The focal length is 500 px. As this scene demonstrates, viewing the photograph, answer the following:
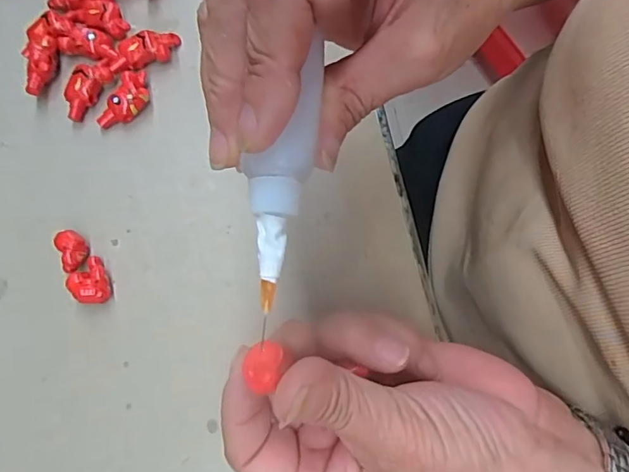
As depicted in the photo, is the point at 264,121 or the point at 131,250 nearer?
the point at 264,121

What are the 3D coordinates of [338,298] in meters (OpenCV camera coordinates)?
(0.013, 0.032, 0.255)

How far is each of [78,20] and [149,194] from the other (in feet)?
0.412

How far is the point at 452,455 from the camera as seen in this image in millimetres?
169

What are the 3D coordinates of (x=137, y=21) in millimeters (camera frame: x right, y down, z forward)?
(-108, -132, 319)

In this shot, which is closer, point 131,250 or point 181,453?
point 181,453

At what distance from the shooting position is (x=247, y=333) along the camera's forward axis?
0.255 m

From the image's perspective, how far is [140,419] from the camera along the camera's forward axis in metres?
0.246

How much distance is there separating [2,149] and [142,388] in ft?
0.530

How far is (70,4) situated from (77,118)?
3.02 inches

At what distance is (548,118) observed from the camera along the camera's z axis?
0.794 feet

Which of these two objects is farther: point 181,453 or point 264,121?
point 181,453

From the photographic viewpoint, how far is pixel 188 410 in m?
0.245

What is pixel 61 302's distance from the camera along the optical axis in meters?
0.267

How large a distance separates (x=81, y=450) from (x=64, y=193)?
0.437 feet

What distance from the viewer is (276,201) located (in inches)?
6.27

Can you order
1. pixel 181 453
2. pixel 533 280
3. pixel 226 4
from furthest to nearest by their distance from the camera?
pixel 533 280 → pixel 181 453 → pixel 226 4

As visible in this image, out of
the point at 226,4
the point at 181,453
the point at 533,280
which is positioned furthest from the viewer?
the point at 533,280

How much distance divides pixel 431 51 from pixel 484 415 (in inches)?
5.07

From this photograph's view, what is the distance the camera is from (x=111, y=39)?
30.7 centimetres

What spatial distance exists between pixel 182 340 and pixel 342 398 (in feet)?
0.369

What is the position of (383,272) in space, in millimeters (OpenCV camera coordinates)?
(37, 19, 265)

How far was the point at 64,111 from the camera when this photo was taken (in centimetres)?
30.1
